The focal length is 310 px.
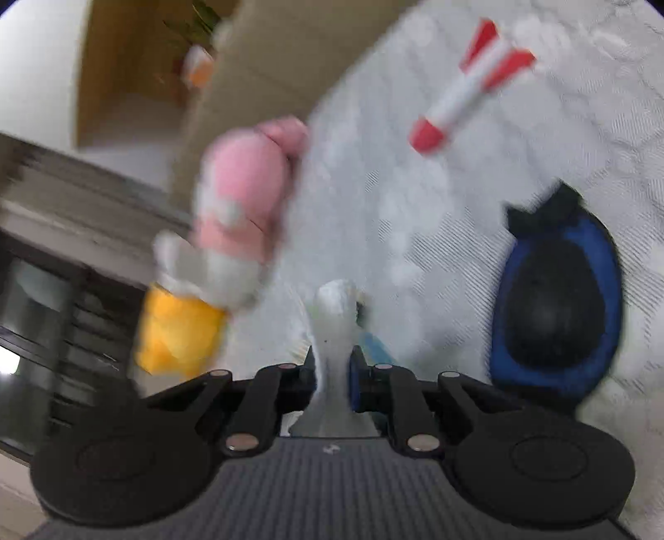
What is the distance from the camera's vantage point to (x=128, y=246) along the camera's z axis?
151.3 cm

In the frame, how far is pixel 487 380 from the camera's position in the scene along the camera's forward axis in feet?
0.616

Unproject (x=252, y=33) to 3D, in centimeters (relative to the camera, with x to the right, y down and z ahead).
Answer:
(-20.3, -62.1, 56.6)

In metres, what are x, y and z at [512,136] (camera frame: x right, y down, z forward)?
(0.158, -0.128, 0.218)

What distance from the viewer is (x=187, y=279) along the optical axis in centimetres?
55.2

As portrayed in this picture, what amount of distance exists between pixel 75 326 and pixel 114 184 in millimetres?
861

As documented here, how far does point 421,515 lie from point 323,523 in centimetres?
1.6

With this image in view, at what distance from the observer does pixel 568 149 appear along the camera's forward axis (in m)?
0.168

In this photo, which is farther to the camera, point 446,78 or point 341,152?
point 341,152

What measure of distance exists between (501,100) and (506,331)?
226 millimetres

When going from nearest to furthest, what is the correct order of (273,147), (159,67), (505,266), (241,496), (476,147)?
(241,496) < (505,266) < (476,147) < (273,147) < (159,67)

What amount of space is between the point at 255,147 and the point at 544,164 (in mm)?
555

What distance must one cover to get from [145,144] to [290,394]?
5.050 ft

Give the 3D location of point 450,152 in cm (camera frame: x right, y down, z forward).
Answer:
(11.9, -13.3, 28.3)

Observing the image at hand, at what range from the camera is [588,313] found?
0.126 metres

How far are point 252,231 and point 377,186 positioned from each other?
30.9 cm

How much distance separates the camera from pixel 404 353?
0.264 meters

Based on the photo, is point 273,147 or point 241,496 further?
point 273,147

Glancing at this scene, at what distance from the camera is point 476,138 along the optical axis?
0.256m

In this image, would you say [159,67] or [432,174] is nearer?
[432,174]

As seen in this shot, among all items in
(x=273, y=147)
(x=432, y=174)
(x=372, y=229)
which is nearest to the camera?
(x=432, y=174)

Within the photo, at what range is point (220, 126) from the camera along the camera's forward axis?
2.726ft

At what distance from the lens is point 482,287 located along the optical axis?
0.708ft
